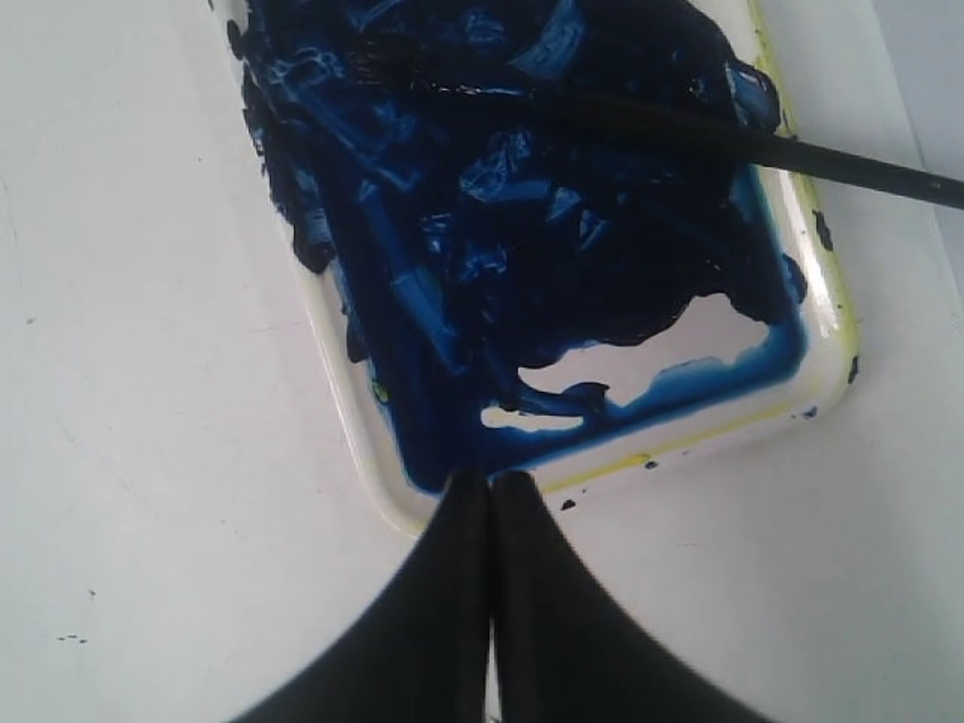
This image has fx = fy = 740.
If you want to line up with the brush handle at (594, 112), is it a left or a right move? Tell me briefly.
Right, no doubt.
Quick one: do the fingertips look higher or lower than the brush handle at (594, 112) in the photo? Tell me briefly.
The fingertips are lower in the photo.
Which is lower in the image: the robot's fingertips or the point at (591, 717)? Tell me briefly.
In the image, the point at (591, 717) appears lower than the robot's fingertips.
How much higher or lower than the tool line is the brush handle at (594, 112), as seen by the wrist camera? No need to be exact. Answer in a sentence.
It's 2 inches up.
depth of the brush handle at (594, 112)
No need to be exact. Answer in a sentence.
Its depth is about 11 inches.
